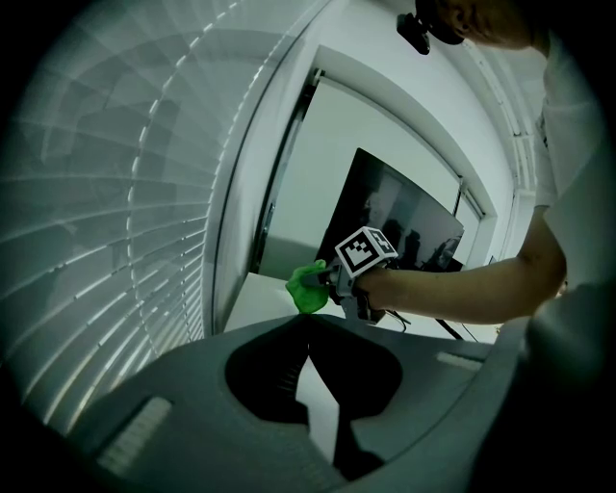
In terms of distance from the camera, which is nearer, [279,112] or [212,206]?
[212,206]

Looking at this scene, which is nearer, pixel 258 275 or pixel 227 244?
pixel 227 244

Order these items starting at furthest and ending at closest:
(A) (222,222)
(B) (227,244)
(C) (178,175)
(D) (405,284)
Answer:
(B) (227,244), (A) (222,222), (D) (405,284), (C) (178,175)

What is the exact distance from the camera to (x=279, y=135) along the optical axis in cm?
50.5

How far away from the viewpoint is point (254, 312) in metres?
0.345

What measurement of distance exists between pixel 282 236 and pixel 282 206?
136mm

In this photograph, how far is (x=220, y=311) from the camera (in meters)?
0.308

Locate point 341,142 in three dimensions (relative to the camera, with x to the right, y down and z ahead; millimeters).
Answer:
(158, -476, 596)

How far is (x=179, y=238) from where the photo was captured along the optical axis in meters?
0.149

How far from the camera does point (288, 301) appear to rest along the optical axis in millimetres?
440

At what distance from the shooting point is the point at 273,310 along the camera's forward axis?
38.0 centimetres

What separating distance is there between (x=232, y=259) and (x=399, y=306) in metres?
0.371

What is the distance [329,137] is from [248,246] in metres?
0.617

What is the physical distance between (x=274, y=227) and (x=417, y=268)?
60.9 cm

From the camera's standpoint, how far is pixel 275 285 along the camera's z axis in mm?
503

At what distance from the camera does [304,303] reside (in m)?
0.323

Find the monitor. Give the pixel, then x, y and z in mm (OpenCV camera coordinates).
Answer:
(397,210), at (252, -94, 367)

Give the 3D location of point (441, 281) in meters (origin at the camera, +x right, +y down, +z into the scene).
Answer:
(0.192, 0.055, 0.162)
